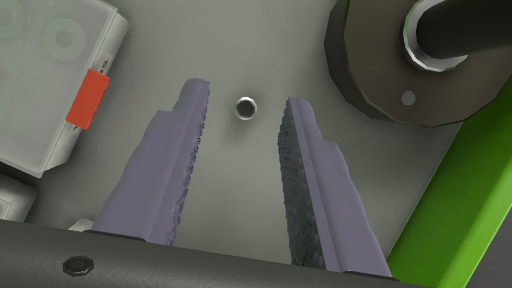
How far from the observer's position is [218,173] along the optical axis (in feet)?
0.885

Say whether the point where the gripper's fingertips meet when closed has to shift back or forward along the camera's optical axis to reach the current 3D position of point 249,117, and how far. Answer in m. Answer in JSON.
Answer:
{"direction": "forward", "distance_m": 0.046}

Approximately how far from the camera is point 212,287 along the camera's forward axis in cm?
7.1

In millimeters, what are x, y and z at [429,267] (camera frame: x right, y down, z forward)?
(96, 68, 240)

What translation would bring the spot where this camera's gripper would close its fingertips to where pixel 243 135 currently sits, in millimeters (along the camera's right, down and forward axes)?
(-2, 10, 61)

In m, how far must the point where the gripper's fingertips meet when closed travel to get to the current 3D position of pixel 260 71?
0.065

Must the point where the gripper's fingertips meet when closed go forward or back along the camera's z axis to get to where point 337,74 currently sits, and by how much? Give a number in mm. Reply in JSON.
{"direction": "forward", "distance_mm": 42}

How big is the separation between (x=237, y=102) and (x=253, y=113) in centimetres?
1.1

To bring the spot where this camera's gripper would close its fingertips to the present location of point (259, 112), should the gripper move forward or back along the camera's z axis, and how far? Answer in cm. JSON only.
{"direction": "forward", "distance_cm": 6.0}

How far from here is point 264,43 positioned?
264mm

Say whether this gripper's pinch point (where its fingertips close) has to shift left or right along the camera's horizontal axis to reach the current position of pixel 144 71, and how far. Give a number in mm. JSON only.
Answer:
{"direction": "left", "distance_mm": 62}

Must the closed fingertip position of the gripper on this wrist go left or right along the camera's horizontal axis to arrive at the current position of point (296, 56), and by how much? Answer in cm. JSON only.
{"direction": "right", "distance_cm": 3.0}

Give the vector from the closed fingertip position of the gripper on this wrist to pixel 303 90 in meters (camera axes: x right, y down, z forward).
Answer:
(0.035, -0.018, 0.061)

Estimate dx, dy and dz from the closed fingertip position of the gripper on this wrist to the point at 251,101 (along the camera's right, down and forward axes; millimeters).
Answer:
(3, -9, 44)

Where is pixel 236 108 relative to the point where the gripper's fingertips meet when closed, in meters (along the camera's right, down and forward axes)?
(-0.006, -0.005, 0.042)

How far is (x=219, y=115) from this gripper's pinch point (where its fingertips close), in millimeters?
61

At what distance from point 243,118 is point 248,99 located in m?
0.012

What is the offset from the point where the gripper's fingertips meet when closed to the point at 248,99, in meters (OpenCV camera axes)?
(0.001, -0.010, 0.043)

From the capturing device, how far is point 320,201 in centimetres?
12.4

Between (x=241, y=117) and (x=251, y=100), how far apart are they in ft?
0.038
